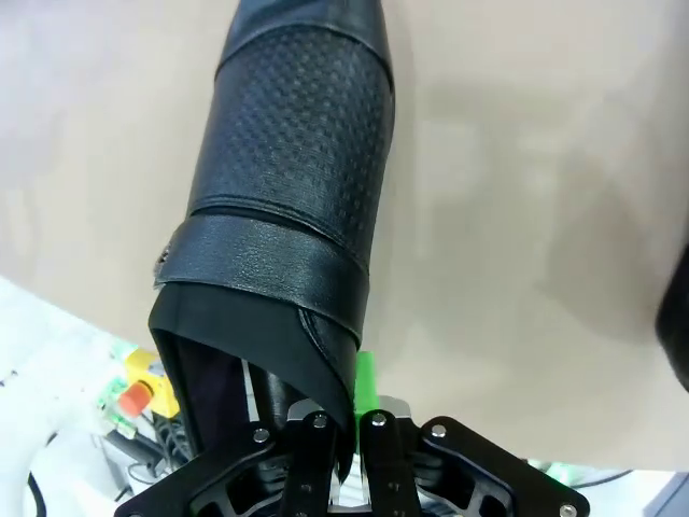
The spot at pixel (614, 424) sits 23.9cm from the camera.
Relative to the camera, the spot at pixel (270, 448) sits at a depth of 9.2cm.
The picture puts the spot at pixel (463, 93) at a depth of 19.2cm.
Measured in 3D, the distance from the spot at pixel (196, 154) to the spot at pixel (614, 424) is 37.0cm.
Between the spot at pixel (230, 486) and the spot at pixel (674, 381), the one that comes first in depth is the spot at pixel (230, 486).
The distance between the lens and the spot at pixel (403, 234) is 22.8cm.
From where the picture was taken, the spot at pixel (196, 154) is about 24.1cm away.
